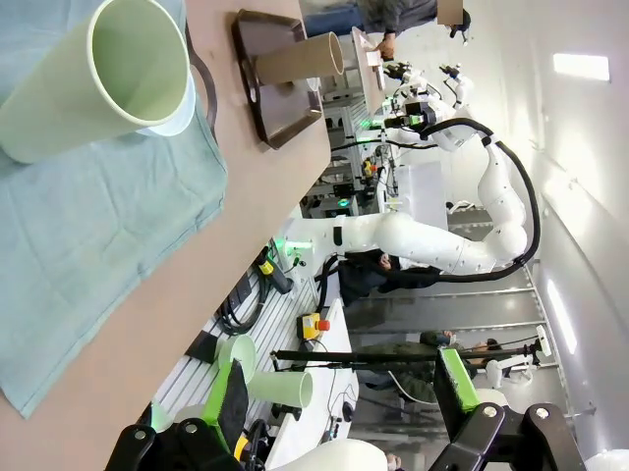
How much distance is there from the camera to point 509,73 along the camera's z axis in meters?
4.029

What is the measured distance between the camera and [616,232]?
254.1cm

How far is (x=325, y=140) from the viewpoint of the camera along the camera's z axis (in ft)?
3.563

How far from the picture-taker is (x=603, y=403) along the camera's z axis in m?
2.476

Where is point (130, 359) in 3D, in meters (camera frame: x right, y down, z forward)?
(-0.210, 0.115, 0.340)

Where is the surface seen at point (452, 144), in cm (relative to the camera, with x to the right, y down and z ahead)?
(41.5, -35.0, 103.9)

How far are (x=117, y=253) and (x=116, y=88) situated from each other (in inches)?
6.79

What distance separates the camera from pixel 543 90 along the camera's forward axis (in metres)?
3.627

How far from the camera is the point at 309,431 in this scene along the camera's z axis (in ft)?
3.566

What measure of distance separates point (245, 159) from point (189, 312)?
295mm

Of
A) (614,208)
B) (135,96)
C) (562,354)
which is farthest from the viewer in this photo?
(562,354)

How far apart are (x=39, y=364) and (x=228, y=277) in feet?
1.124

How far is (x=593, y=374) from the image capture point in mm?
2767

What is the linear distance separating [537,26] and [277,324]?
4.975 metres

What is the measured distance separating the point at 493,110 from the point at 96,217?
5289 millimetres

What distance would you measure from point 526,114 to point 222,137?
512.1 cm

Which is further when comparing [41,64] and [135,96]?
[135,96]

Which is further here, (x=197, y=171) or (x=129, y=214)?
(x=197, y=171)

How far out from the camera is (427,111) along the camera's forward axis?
97.4cm

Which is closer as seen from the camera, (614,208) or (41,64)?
(41,64)

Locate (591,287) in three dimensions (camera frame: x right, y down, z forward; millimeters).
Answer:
(2832, 348, 2981)

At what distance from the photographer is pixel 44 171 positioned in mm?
238

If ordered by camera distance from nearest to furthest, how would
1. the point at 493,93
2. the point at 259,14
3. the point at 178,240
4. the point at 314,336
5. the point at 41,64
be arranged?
the point at 41,64
the point at 178,240
the point at 259,14
the point at 314,336
the point at 493,93
